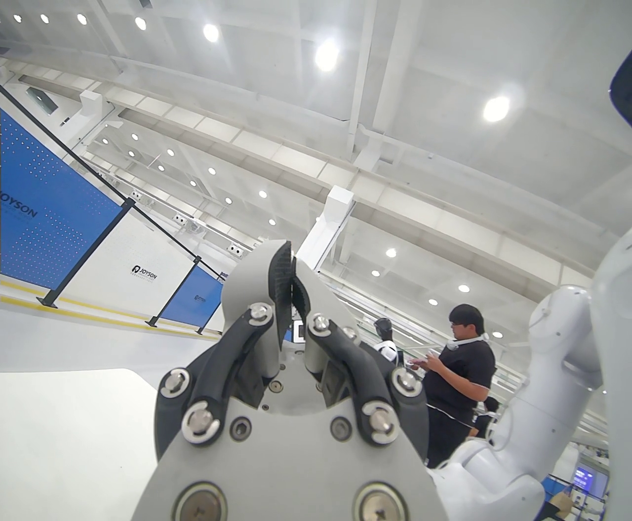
Question: If I'm looking through this camera, how far away is pixel (104, 328) (m)? Answer in JSON.
Answer: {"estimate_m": 2.17}

Question: Answer this for the image: pixel (250, 18) closer to the camera than pixel (90, 242)? Answer in JSON.
Answer: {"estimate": false}

Question: What is the distance between the camera and pixel (267, 223) (m)? Answer in JSON.
Answer: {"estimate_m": 10.03}

Question: Depth estimate for pixel (439, 207), please. [m] Answer in JSON.
Answer: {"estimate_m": 7.17}

Question: Which sits closer to the camera, pixel (517, 42) or pixel (183, 144), in this frame? Answer in JSON.
Answer: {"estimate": "pixel (517, 42)"}

Question: How far is pixel (439, 207) away from pixel (250, 18) (m)? Answer in JSON.
Answer: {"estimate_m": 7.58}

Question: how far between pixel (90, 242) and pixel (517, 42)
[m] Answer in JSON.
Answer: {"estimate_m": 7.54}

